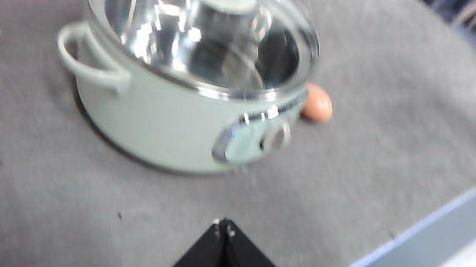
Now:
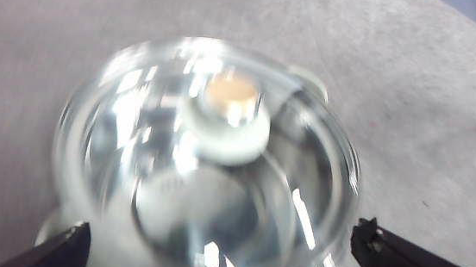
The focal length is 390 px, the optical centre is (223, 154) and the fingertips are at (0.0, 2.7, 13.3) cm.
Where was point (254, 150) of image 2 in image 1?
[240, 10]
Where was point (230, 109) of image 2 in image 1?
out of view
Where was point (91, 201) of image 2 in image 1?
[109, 23]
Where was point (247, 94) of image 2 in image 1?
out of view
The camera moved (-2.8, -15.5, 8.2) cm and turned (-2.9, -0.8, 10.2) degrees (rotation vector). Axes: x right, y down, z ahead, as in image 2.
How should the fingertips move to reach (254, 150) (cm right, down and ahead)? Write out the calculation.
Same point in image 1: (240, 10)
Lens distortion: small
With the camera's turn undone = (240, 10) rotated by (2.9, 0.8, -10.2) degrees = (218, -14)
Shift in y = -14 - 150 = -164 px
Pixels from centre = -14 - 154 = -168 px
Depth = (focal length * move down - pixels from centre * move ahead) / shift = (390 * (-15.5) - (-168) * 8.2) / (-164) = (-6045 - (-1377.6)) / (-164) = -4667.4 / (-164) = 28.5 cm
Right of the camera = (x - centre x) * depth / focal length = (254 - 223) * 28.5 / 390 = 2.3 cm
Down from the camera = (y - centre y) * depth / focal length = (150 - 154) * 28.5 / 390 = -0.3 cm
From the fingertips = (right, down, depth) - fingertips = (2.3, -0.3, 28.5) - (0.0, 2.7, 13.3) = (2.3, -3.0, 15.2) cm
Is that point where the fingertips would close? no
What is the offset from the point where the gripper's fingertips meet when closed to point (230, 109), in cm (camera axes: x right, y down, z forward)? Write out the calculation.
Same point in image 1: out of view, so can't triangulate
Depth ≈ 26.9 cm
Right of the camera = (x - centre x) * depth / focal length = (230 - 223) * 26.9 / 390 = 0.5 cm
Down from the camera = (y - centre y) * depth / focal length = (109 - 154) * 26.9 / 390 = -3.1 cm
From the fingertips = (right, down, depth) - fingertips = (0.5, -3.1, 26.9) - (0.0, 2.7, 13.3) = (0.5, -5.8, 13.6) cm
Is that point where the fingertips would close? no
